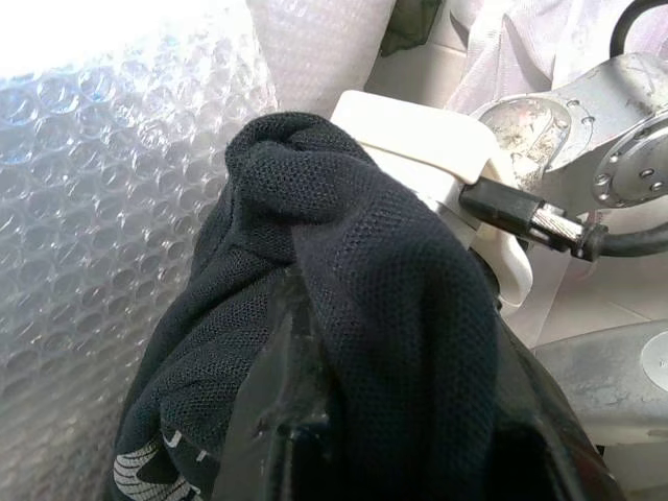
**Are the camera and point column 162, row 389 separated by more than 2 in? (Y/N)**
Y

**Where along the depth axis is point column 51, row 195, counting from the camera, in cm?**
Maybe 11.1 cm.

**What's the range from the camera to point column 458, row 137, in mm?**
Around 91 mm.

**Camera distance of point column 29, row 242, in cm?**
About 11.4 cm.

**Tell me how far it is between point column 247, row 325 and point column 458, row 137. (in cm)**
Looks like 6.3 cm.

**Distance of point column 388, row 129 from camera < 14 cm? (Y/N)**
Y

